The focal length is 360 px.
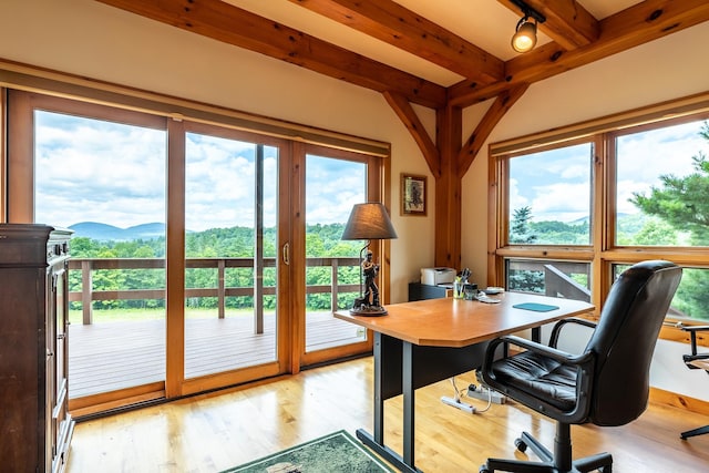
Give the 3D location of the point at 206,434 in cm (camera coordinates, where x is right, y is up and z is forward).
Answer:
(-87, -116, 212)

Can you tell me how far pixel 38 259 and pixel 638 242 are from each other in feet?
11.9

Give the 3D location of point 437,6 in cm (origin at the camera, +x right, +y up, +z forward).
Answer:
(58, 162, 255)

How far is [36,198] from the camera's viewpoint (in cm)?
215

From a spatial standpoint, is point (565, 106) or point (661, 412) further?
point (565, 106)

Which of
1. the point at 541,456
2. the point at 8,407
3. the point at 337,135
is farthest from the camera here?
the point at 337,135

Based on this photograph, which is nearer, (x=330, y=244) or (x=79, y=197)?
(x=79, y=197)

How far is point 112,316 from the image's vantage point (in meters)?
2.45

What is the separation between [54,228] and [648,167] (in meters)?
3.65

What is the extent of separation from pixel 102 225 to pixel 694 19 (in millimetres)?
4140

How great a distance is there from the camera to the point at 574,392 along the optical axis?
1.49m

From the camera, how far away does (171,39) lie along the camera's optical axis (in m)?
2.51

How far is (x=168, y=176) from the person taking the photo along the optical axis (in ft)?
8.43

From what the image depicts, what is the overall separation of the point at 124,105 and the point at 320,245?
1810 millimetres

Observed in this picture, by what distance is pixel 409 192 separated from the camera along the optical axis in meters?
3.82

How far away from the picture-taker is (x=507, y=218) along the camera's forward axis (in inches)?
145

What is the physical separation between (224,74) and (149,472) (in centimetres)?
256

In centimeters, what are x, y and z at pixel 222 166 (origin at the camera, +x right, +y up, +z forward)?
(-104, 55, 284)

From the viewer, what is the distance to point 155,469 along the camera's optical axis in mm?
1800

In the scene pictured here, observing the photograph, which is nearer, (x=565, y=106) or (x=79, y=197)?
(x=79, y=197)

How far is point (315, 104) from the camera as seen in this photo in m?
3.20

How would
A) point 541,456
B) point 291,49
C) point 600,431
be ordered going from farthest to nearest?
point 291,49, point 600,431, point 541,456

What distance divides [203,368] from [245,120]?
6.32 ft
